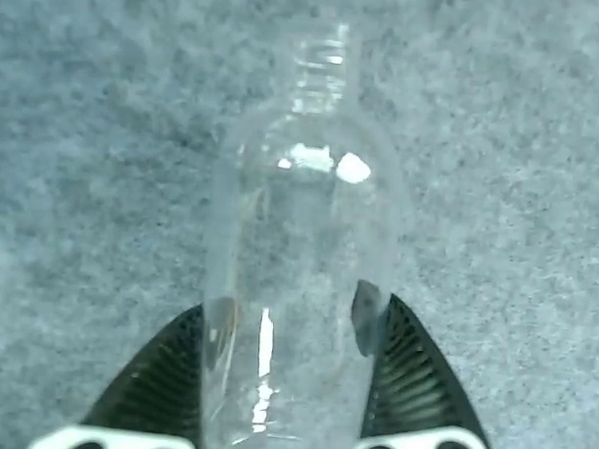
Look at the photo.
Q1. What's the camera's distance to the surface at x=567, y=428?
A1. 16 cm.

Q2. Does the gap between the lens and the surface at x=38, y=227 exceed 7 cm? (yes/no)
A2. Yes.

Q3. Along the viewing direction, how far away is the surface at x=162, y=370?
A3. 9 cm.

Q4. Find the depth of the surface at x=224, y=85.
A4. 11 cm.

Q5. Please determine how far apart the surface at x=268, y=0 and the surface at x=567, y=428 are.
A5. 18 cm.

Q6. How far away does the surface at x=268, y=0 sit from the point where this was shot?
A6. 11 cm.

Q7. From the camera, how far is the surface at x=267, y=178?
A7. 11 cm.

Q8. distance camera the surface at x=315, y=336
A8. 12 cm.

